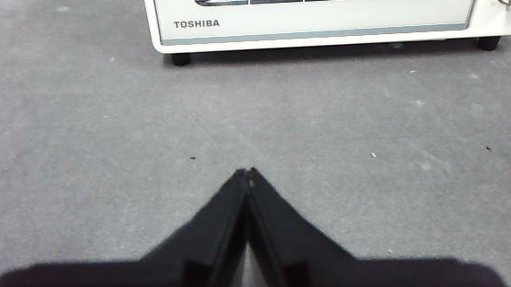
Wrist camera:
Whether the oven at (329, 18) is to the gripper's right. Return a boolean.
true
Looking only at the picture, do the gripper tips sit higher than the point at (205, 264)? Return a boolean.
true
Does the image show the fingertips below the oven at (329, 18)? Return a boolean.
true
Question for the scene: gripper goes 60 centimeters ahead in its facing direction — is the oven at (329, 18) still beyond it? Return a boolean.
false
